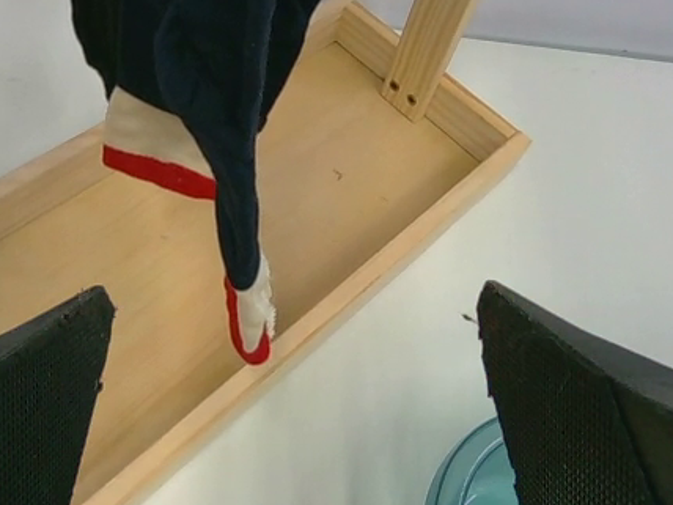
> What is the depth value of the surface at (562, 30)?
0.712 meters.
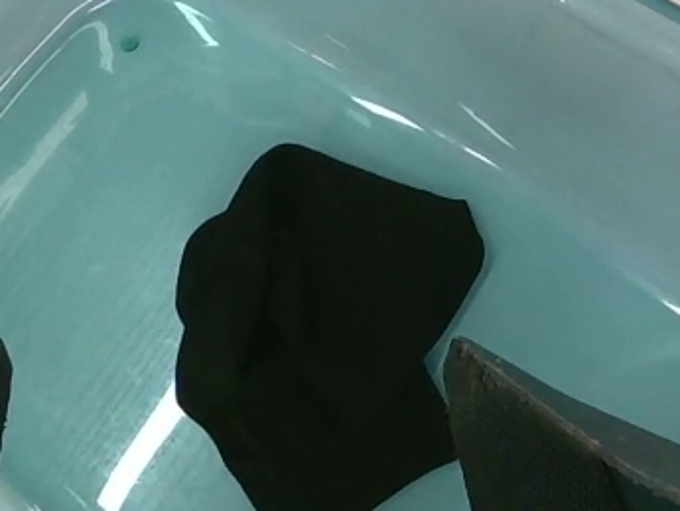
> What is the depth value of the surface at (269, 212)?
0.251 meters.
